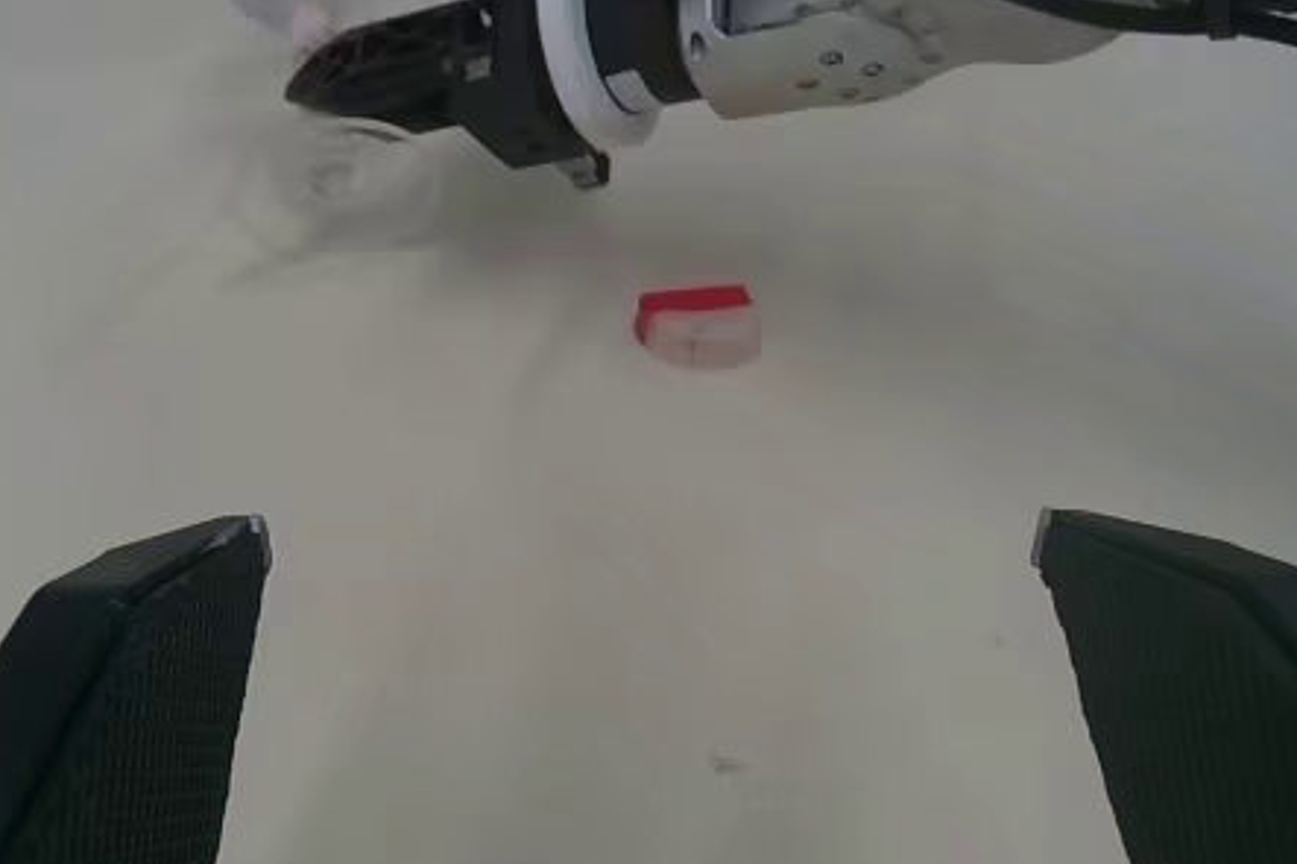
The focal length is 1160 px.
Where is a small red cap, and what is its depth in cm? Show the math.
Position in the image: (692, 326)
Opposite edges: (633, 326), (759, 326)
Span in pixels = 759 - 633 = 126 px
True span: about 3.9 cm
Depth = focal length * true span / span in pixels = 1160 * 3.9 / 126 = 35.9 cm
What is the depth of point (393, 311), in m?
0.356
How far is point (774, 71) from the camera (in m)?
0.298
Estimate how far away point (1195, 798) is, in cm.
7.8
